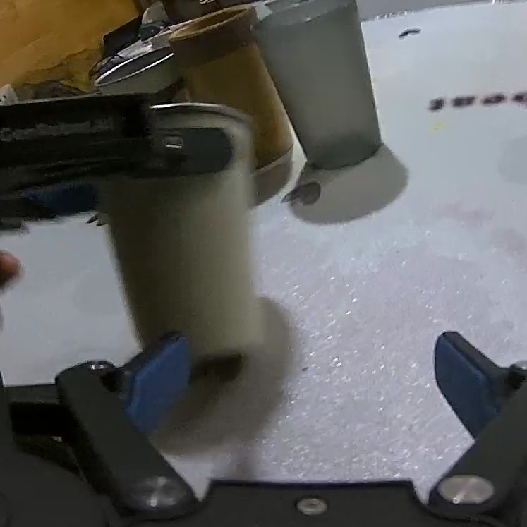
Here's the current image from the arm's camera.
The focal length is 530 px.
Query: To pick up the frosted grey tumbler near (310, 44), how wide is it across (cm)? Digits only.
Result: 6.3
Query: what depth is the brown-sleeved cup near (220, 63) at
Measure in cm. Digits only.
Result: 37.0
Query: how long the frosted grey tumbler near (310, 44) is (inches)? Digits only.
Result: 4.9
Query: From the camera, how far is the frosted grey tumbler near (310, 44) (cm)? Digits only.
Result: 32.6
